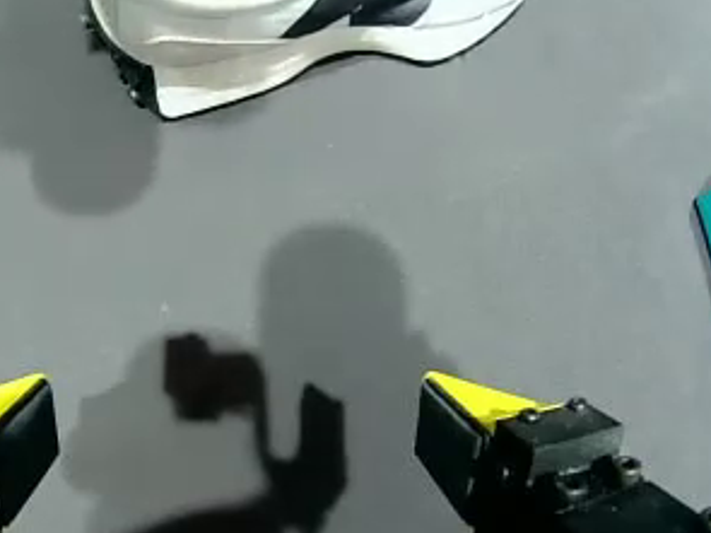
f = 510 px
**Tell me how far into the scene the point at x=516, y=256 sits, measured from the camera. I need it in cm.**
27.8 centimeters

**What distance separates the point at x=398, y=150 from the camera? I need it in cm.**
27.3 centimeters

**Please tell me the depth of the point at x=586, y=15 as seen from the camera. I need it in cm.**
32.0 centimeters

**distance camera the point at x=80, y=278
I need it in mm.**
230 millimeters

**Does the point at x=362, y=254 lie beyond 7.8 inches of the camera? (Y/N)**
Y

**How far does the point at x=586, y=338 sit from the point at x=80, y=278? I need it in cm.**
28.2 centimeters

